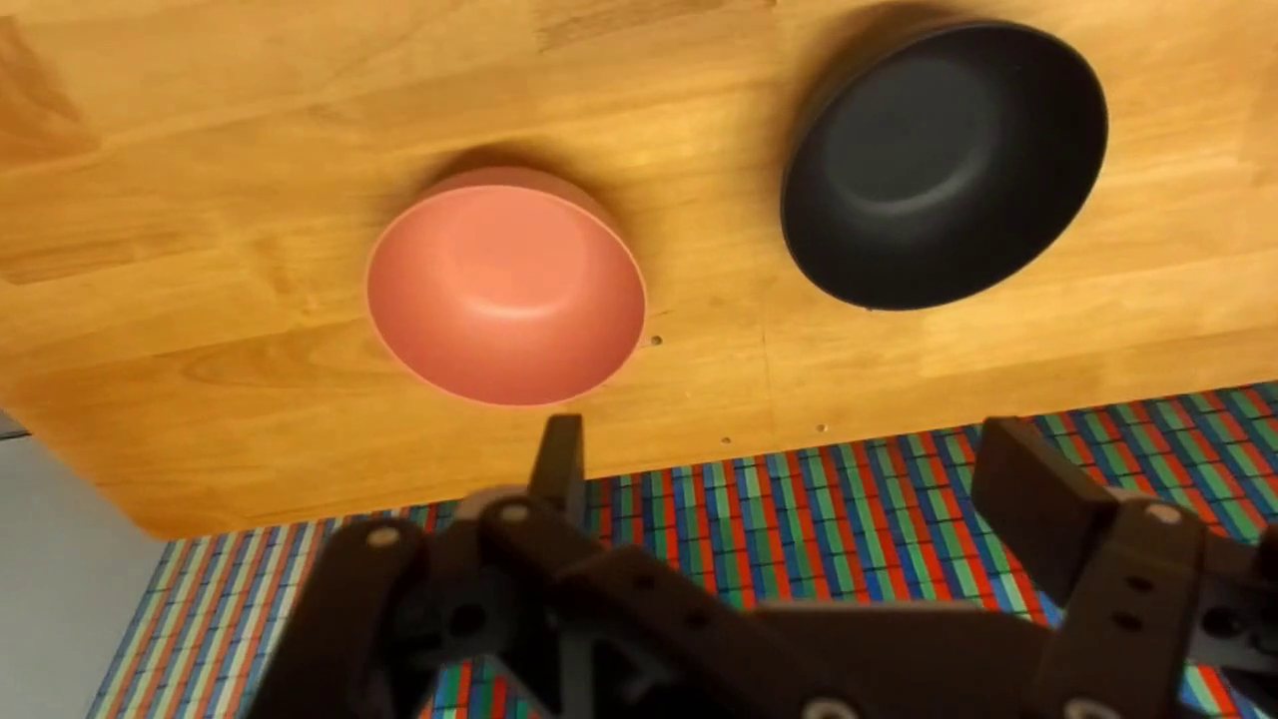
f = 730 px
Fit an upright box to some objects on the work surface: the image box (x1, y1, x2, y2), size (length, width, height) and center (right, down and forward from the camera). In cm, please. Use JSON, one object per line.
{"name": "black bowl", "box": [782, 22, 1107, 310], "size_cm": [17.0, 14.8, 5.8], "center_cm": [17.4, -10.9, 43.8]}

